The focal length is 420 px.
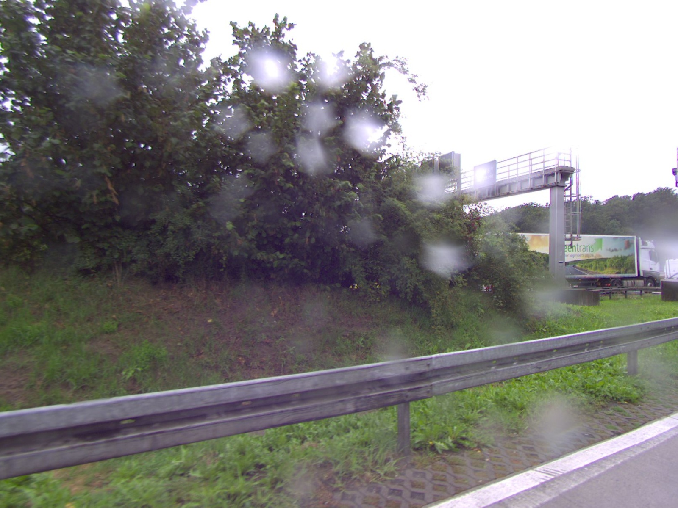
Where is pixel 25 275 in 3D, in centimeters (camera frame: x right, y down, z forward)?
(-421, 28, 548)

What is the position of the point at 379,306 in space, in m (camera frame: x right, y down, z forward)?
(0.74, 0.91, 7.59)

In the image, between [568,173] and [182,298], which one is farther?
[568,173]

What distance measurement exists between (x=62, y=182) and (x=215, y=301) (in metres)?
2.82

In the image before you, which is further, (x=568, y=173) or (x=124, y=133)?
(x=568, y=173)

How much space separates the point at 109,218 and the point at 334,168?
3.81 metres

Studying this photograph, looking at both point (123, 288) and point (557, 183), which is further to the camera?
point (557, 183)

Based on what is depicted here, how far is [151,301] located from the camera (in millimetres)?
5917

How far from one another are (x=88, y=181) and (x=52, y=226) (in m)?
0.87

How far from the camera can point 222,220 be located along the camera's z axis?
5.70 meters

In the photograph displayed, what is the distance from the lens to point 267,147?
618 cm

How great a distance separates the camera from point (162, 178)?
6090 mm

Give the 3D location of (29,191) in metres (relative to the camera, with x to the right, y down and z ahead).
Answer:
(-3.97, -0.77, 5.24)

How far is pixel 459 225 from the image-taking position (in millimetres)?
8553

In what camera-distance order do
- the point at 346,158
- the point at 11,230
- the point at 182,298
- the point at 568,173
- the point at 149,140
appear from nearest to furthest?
the point at 11,230
the point at 149,140
the point at 182,298
the point at 346,158
the point at 568,173

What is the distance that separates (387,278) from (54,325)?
20.6ft

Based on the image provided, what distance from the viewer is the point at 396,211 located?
7574 millimetres

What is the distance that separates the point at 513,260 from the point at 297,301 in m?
4.45

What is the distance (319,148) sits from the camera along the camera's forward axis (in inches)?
236

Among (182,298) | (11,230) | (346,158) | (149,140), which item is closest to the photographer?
(11,230)

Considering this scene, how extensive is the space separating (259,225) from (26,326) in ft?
11.3

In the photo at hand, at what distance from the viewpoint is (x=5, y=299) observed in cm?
500

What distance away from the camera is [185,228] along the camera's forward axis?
257 inches
